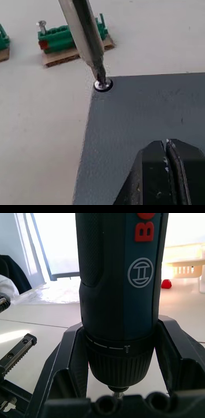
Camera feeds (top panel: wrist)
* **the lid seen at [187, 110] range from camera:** 4.4 in.
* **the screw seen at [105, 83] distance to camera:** 4.9 in.
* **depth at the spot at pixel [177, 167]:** 3.2 in.
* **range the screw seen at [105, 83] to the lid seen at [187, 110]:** 1.3 in.
